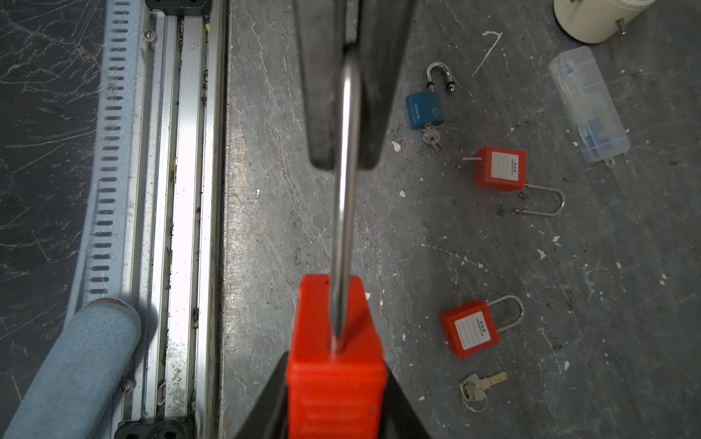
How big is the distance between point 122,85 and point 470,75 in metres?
0.405

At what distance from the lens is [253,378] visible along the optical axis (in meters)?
0.257

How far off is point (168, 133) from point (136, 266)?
0.138m

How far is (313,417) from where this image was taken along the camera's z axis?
0.062 meters

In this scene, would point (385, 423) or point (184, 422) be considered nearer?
point (385, 423)

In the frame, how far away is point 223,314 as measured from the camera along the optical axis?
26.1 cm

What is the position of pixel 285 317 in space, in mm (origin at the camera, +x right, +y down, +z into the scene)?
(-69, 96, 267)

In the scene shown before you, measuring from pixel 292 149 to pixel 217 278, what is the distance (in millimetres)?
155

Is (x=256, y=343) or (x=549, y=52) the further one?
(x=549, y=52)

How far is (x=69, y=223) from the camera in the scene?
0.248 m

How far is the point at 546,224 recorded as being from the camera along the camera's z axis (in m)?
0.312

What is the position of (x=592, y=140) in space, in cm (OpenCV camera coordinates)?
(27.2, -8.3, 31.2)

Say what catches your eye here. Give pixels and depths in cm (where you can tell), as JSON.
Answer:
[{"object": "clear plastic box", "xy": [589, 103]}, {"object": "blue padlock", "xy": [424, 109], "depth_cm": 29.4}, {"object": "loose silver key", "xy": [479, 385], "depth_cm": 28.2}, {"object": "red padlock", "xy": [336, 365]}]

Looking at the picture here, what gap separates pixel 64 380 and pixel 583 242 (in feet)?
1.747

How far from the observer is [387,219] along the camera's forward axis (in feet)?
0.953

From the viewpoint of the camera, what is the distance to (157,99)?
0.274 m

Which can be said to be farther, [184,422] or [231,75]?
[231,75]

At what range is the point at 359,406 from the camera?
2.45 inches
